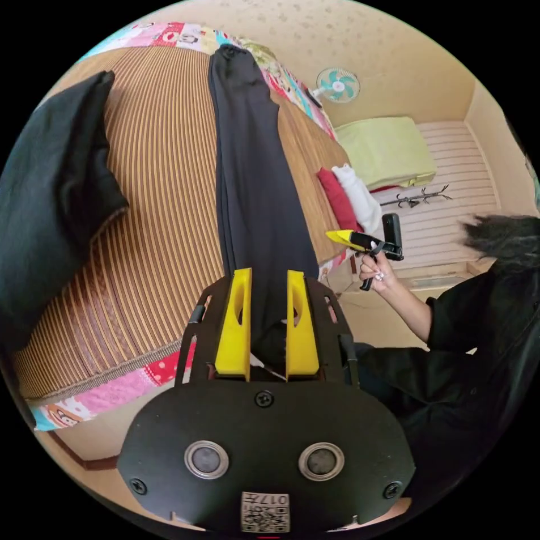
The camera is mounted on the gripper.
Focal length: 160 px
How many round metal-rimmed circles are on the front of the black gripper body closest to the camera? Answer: Two
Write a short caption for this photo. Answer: Dark clothes laid out on a striped mat
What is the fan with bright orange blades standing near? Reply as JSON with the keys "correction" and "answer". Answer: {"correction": "The fan's blades are teal, not orange.", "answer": "It is near the wall, just past the edge of the bed."}
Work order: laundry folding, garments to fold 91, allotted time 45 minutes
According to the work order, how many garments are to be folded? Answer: 91 garments
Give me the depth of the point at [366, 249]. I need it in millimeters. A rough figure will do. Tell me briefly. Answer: The point at [366, 249] sits about 316 mm away.
